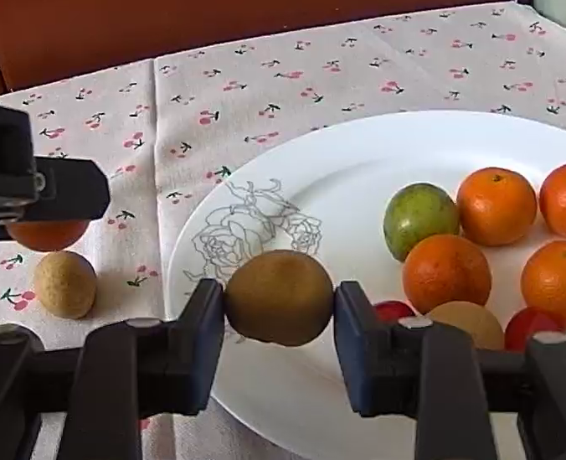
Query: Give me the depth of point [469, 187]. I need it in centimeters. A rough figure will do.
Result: 24 centimeters
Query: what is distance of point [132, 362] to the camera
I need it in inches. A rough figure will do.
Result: 3 inches
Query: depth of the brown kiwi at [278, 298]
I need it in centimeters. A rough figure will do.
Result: 13 centimeters
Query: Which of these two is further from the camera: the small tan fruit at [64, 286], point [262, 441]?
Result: the small tan fruit at [64, 286]
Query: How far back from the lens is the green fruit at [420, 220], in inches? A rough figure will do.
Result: 9 inches
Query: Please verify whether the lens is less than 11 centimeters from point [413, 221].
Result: nope
